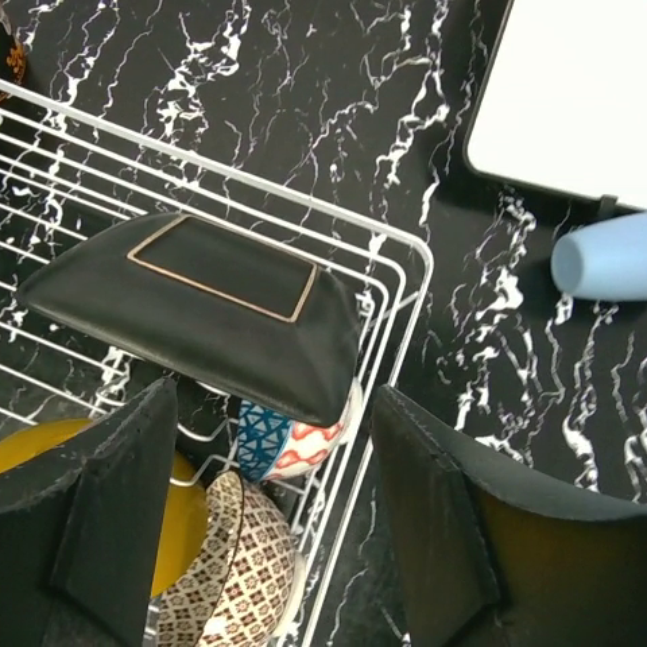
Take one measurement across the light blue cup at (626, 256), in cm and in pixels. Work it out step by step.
True span ~ 7.1 cm
Edge pixels: (624, 216), (629, 301)
Span in pixels = sqrt((629 - 624)**2 + (301 - 216)**2) = 85 px
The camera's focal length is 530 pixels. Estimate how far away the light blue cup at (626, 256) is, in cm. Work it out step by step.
Depth = focal length * true span / span in pixels = 530 * 7.1 / 85 = 44.3 cm
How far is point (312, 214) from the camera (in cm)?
48.2
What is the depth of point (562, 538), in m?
0.050
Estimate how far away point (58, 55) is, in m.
0.512
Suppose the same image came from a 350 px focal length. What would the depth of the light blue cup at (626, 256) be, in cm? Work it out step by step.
Depth = focal length * true span / span in pixels = 350 * 7.1 / 85 = 29.2 cm
